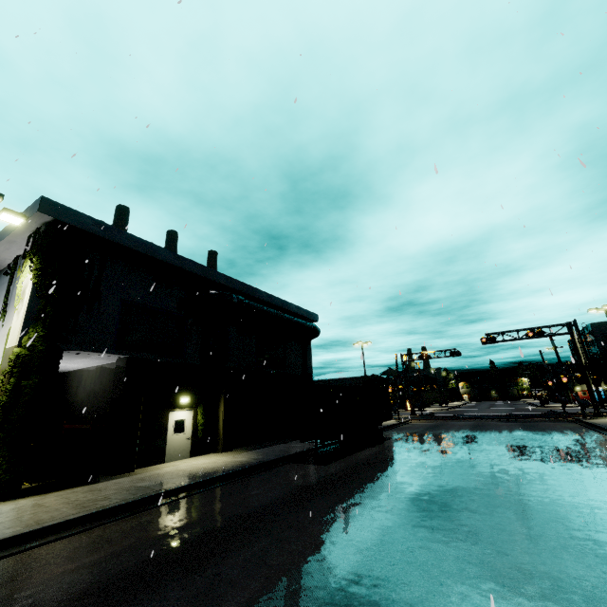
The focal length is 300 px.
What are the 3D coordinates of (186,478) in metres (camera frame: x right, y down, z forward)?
(-4.46, 6.67, 11.56)

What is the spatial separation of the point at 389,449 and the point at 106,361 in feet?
53.0

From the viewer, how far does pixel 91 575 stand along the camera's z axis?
5535mm

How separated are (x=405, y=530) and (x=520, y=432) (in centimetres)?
2079

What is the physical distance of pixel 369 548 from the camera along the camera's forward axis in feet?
19.8

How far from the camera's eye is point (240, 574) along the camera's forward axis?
5332 millimetres

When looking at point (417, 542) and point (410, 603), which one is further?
point (417, 542)

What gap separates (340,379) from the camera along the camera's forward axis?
7625 centimetres

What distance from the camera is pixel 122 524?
7902mm

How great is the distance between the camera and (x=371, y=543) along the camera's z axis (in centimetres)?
622

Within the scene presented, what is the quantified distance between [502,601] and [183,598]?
15.5 feet

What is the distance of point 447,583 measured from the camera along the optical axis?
4.79 m

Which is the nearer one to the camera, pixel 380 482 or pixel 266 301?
pixel 380 482

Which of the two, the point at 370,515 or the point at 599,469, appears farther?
the point at 599,469

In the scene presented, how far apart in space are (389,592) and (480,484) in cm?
716

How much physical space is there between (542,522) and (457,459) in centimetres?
763

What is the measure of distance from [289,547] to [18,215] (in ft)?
47.3

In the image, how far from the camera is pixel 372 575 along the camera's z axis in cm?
511

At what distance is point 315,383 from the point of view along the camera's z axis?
262ft

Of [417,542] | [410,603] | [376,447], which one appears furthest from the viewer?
[376,447]

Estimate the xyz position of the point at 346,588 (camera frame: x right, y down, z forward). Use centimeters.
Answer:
(68, 449, 479)

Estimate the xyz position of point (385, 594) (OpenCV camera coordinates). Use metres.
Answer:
(1.24, 4.41, 4.60)

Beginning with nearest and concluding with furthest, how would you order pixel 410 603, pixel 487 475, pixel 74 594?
pixel 410 603 → pixel 74 594 → pixel 487 475
